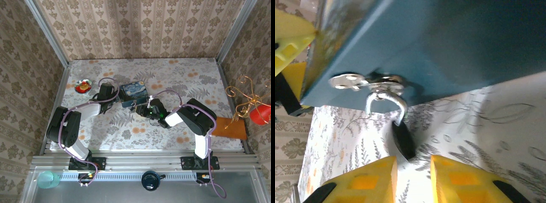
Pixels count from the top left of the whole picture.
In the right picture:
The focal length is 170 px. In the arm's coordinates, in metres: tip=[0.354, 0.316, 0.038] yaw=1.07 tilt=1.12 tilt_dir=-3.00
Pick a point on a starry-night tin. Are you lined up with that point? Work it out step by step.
Starry-night tin: at (444, 47)
Where the gripper would land, going straight down: (440, 163)
Offset right in the image ≈ 0.046 m
Offset up in the image ≈ 0.040 m
Image right, in the arm's axes = (cos(yaw), sin(yaw)) = (cos(1.07), sin(1.07)) = (0.480, 0.877)
Image up, in the arm's axes = (-sin(yaw), cos(yaw)) = (-0.877, 0.480)
Move = offset right × image right + offset up × image up = 0.046 × (0.480, 0.877) + 0.040 × (-0.877, 0.480) = (-0.013, 0.060) m
Goal = tip + move = (0.354, 0.316) + (-0.013, 0.060) = (0.341, 0.376) m
Distance to move = √((-0.013)² + 0.060²) = 0.061 m
Lined up (within 0.02 m)? 0.061 ≥ 0.02, so no
